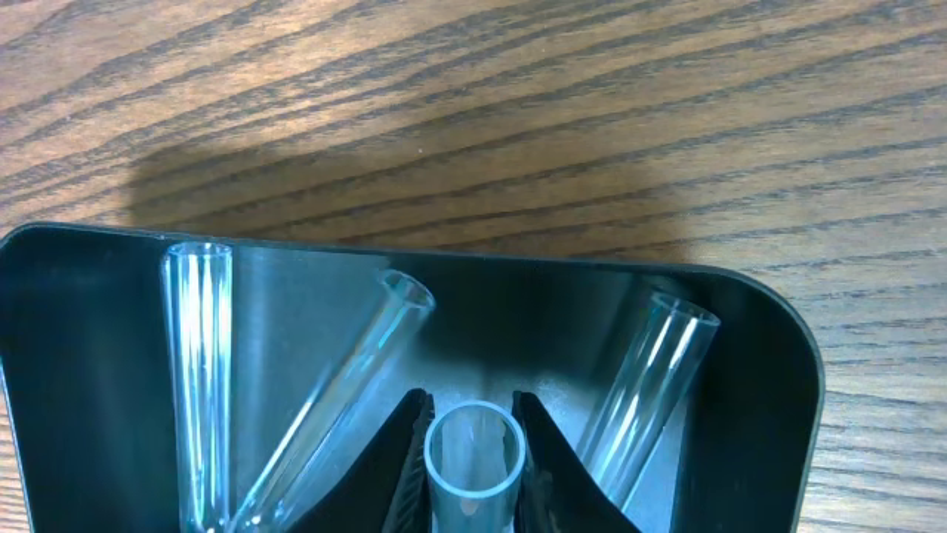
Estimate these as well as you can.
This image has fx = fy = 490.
gripper centering move for the test tube at (199, 261) (centimeters; positive means right and down) ... [-8.9, -0.3]
end effector to the test tube at (199, 261) axial (centimeters) ... 6.3
